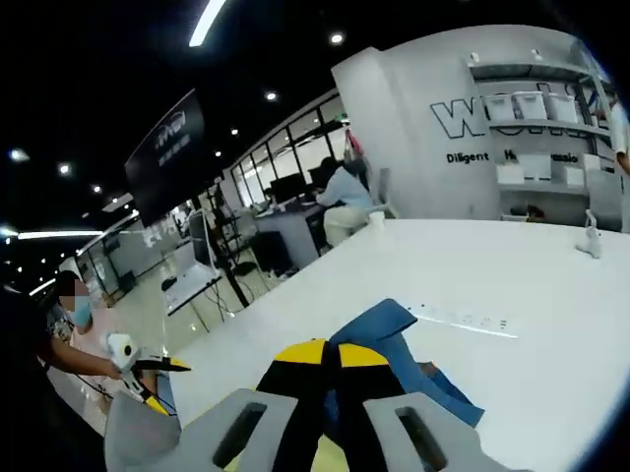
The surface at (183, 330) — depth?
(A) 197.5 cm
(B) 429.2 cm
A
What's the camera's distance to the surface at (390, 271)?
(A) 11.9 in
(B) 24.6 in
B
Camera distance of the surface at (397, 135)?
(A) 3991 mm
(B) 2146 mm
B
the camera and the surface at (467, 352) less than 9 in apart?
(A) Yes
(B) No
B
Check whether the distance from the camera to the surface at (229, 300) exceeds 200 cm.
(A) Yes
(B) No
A
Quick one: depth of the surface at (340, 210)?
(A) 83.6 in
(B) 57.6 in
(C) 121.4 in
A
